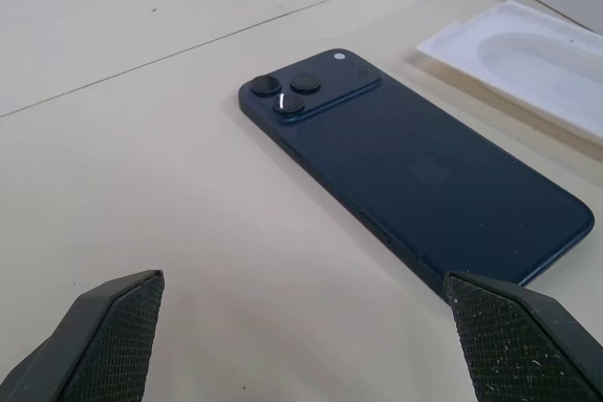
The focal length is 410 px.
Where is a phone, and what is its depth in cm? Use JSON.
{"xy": [524, 217], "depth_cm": 15.7}
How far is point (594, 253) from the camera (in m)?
0.16
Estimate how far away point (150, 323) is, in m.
0.10
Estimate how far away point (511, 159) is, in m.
0.18
